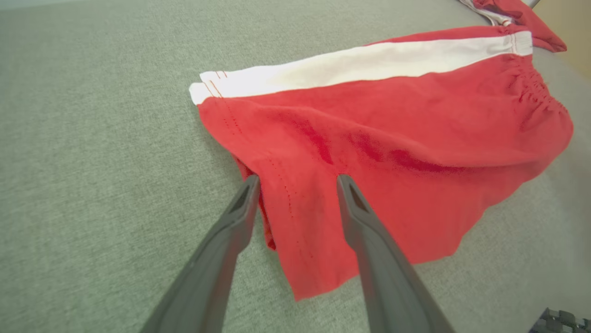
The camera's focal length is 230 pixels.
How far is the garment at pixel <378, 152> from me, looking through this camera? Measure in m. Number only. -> 0.160
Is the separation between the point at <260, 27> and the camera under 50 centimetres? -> yes
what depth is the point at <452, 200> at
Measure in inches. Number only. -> 6.5
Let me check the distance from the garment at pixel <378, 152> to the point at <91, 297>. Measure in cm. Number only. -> 18.7
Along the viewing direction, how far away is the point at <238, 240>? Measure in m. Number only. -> 0.083
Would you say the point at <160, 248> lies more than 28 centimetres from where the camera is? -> no
